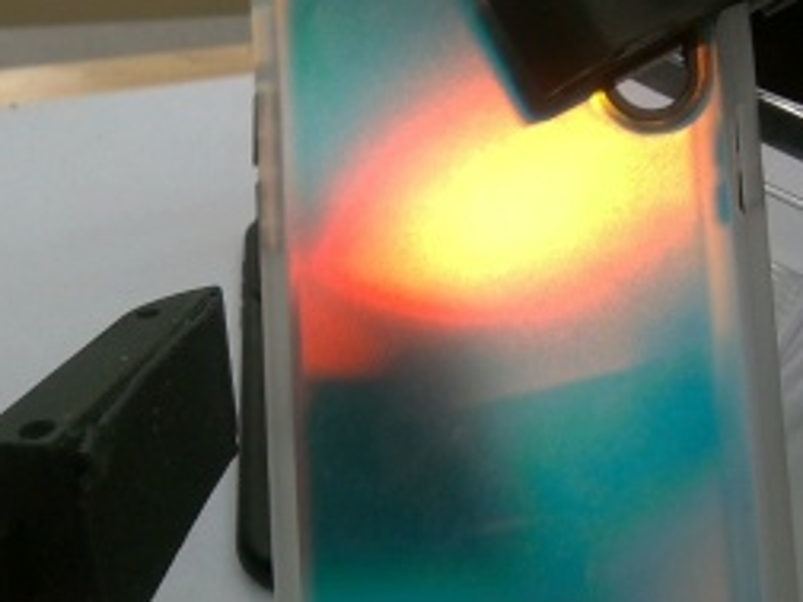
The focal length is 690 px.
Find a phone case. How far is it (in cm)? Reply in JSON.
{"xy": [530, 543], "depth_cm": 9.5}
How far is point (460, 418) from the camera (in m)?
0.097
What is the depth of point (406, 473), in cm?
9.5
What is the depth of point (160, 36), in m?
1.560
